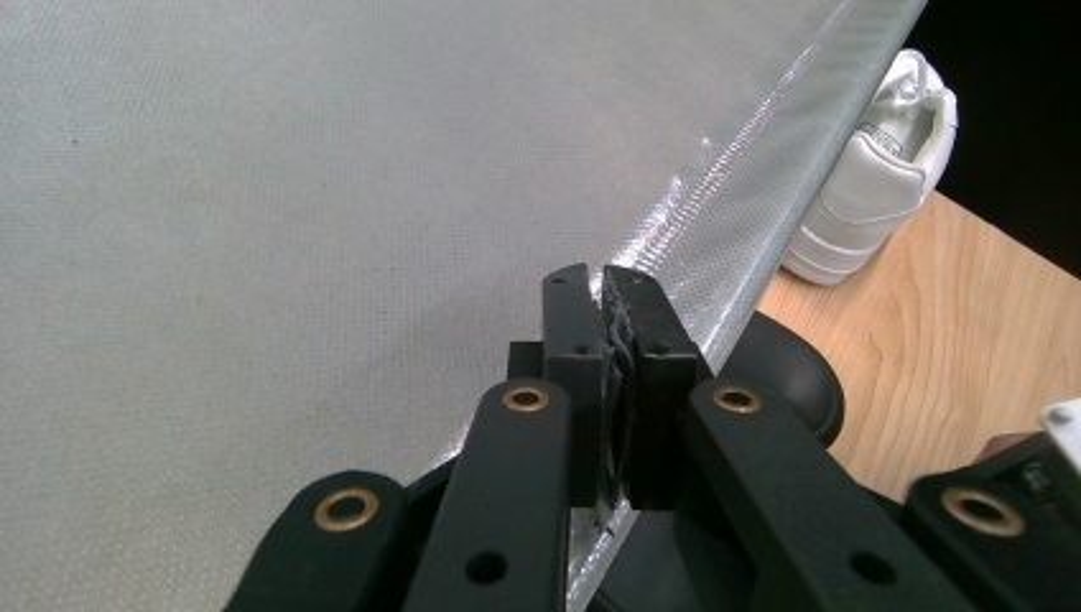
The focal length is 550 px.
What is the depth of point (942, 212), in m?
0.473
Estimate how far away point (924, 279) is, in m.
0.427
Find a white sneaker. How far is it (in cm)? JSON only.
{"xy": [891, 164], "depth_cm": 31.9}
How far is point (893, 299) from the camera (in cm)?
40.9
